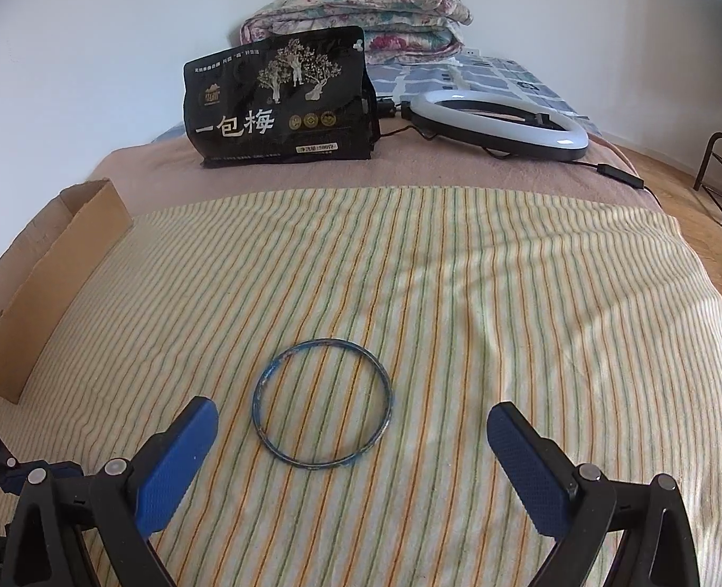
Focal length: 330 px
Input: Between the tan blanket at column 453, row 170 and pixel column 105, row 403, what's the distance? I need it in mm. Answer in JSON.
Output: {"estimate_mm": 353}
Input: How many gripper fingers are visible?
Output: There are two gripper fingers.
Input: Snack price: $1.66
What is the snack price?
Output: $1.66
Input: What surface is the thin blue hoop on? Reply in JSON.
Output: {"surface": "striped cloth"}
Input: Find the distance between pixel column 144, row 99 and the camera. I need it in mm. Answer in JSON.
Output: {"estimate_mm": 577}
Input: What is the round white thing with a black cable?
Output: It looks like a ring light.
